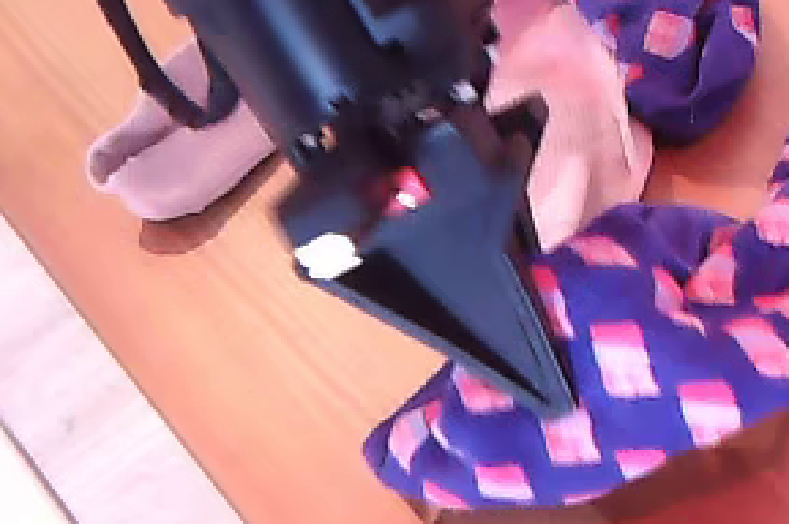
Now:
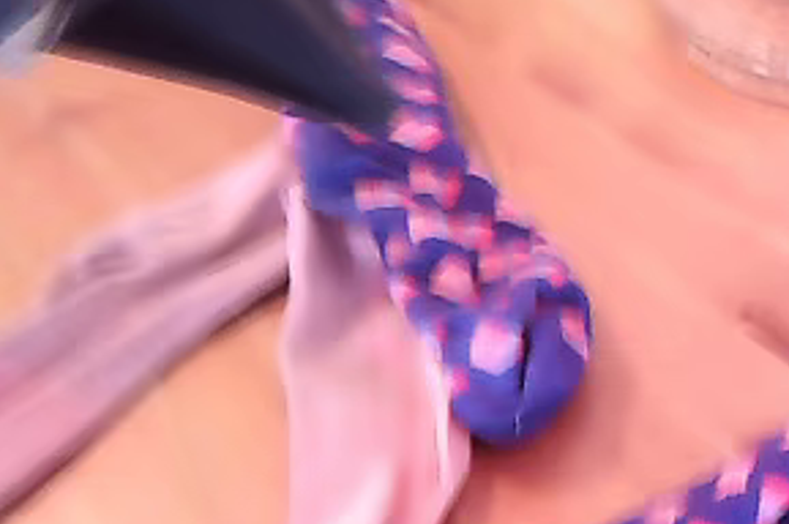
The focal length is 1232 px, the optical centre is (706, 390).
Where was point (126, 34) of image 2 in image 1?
moved
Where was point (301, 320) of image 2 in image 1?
hidden
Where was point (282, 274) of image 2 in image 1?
out of view
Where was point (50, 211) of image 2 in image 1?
out of view
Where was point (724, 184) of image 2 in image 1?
out of view
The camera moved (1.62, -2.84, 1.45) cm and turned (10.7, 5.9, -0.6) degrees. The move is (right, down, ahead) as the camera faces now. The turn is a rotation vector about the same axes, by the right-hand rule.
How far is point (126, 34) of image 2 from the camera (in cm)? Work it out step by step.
Match in image 1: it moved, so can't triangulate
Estimated depth: about 26.0 cm
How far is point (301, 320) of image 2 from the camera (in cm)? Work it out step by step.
Match in image 1: hidden, so can't triangulate
Estimated depth: about 49.1 cm
